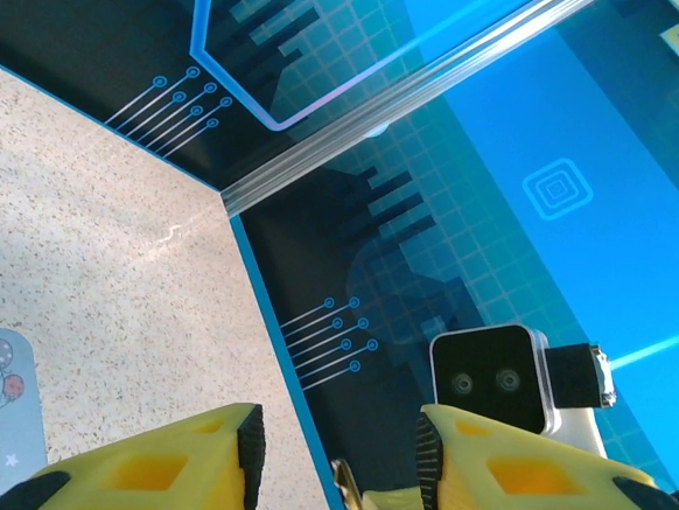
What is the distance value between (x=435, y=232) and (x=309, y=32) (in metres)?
0.340

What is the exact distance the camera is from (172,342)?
48.4cm

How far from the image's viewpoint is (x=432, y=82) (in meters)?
0.736

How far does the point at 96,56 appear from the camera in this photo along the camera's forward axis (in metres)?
0.505

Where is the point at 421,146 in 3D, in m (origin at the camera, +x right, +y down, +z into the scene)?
(0.135, -0.177, 0.748)

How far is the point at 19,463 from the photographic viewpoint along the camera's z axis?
217 millimetres

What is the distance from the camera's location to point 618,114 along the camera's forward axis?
649 millimetres

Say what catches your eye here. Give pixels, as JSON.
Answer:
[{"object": "key", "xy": [352, 494]}]

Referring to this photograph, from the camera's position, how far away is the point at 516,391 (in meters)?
0.169

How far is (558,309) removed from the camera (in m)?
0.625

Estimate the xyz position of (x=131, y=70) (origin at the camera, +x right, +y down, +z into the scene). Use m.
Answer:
(-0.250, -0.221, 0.540)

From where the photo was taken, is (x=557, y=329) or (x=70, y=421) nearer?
(x=70, y=421)

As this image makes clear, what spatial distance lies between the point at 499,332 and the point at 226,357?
0.449 m

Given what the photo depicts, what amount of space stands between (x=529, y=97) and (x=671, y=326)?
1.239 feet

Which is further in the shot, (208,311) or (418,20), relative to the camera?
(418,20)

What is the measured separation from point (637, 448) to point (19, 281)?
0.690 m

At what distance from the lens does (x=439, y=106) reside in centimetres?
75.0

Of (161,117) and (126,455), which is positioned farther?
(161,117)
